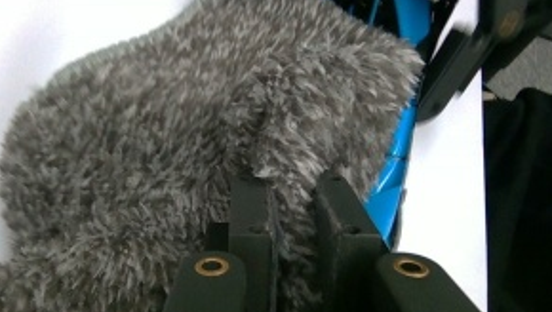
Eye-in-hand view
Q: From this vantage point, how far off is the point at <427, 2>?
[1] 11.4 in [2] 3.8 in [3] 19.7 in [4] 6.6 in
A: 4
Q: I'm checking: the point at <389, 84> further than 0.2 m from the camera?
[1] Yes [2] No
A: 2
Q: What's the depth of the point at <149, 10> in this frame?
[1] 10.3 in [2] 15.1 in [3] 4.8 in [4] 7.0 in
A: 4
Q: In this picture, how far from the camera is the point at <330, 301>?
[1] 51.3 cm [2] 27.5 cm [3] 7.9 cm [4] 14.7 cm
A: 3
